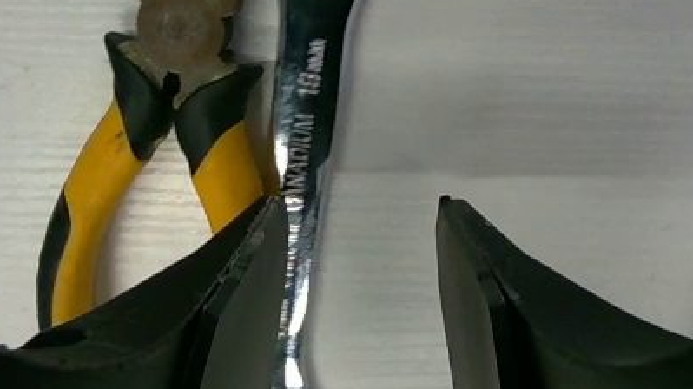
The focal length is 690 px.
### To centre the yellow pliers at (184,33), which direction would be counterproductive to pan, left or right?
right

### For an arm entering from the right edge of the camera's view, which of the yellow pliers at (184,33) or the silver wrench at (303,87) is first in line?
the silver wrench

